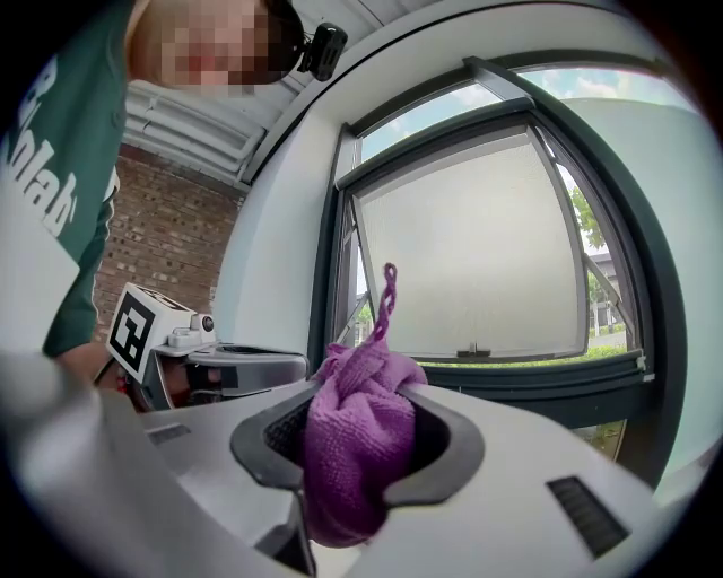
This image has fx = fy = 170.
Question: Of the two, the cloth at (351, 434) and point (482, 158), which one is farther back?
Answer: point (482, 158)

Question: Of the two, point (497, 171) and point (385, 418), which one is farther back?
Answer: point (497, 171)

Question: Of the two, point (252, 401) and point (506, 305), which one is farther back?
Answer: point (506, 305)

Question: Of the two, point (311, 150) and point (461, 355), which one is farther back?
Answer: point (311, 150)

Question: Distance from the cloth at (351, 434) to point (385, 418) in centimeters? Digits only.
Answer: 1.7

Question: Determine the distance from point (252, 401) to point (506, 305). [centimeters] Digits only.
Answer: 62.0

